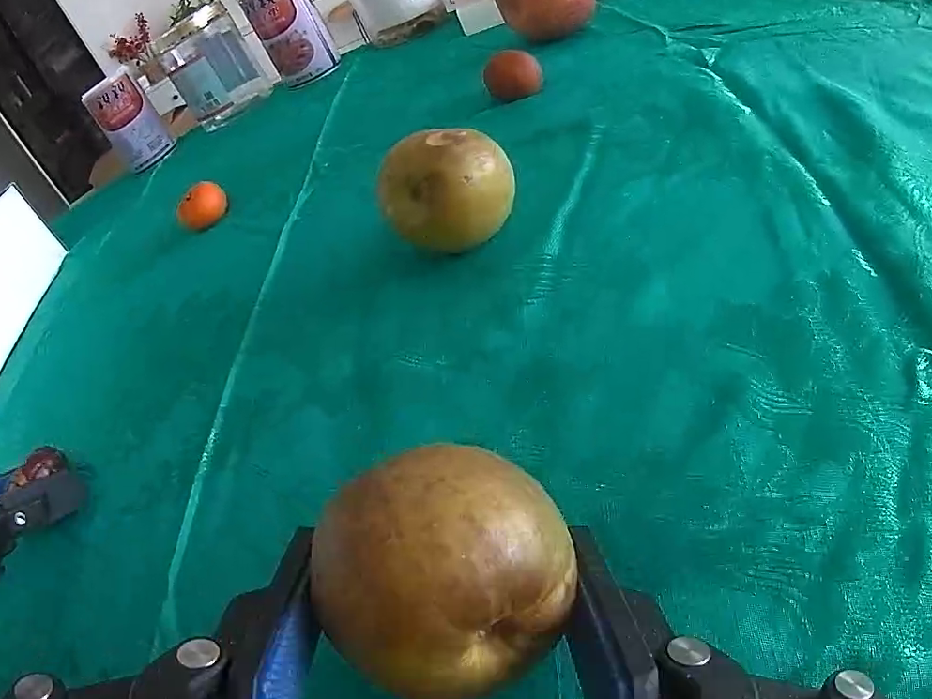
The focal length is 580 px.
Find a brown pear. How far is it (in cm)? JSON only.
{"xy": [443, 575], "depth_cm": 8.3}
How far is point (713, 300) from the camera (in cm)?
15.5
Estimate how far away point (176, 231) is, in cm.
36.9
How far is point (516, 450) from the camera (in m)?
0.15
